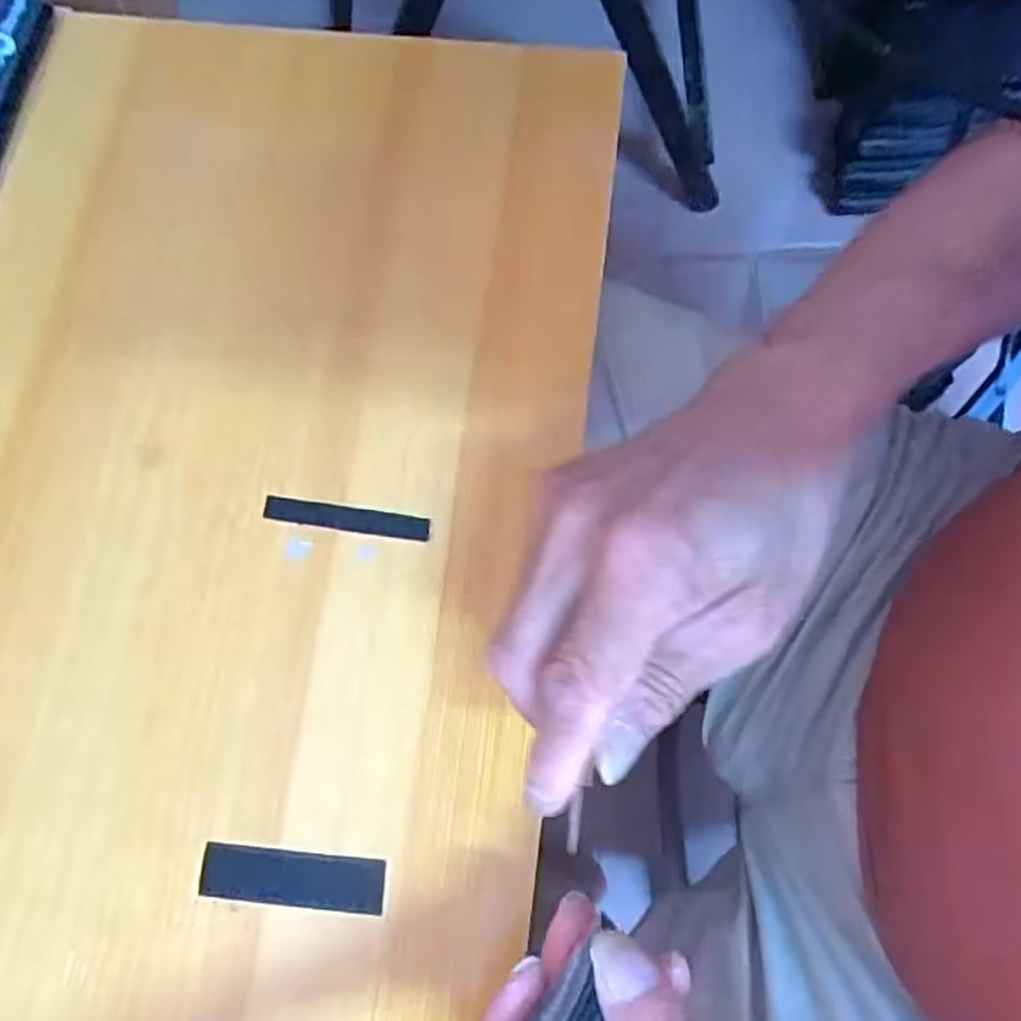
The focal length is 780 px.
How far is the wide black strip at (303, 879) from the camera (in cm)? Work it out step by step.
Edge pixels: (200, 869), (385, 888)
Physical span ≈ 7.0 cm
Span in pixels = sqrt((385 - 200)^2 + (888 - 869)^2) = 186 px
Distance = focal length * physical span / span in pixels = 780 * 7.0 / 186 = 29.4 cm
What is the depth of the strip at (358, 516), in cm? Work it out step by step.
Edge pixels: (264, 507), (430, 531)
Physical span ≈ 7.1 cm
Span in pixels = sqrt((430 - 264)^2 + (531 - 507)^2) = 168 px
Distance = focal length * physical span / span in pixels = 780 * 7.1 / 168 = 33.0 cm
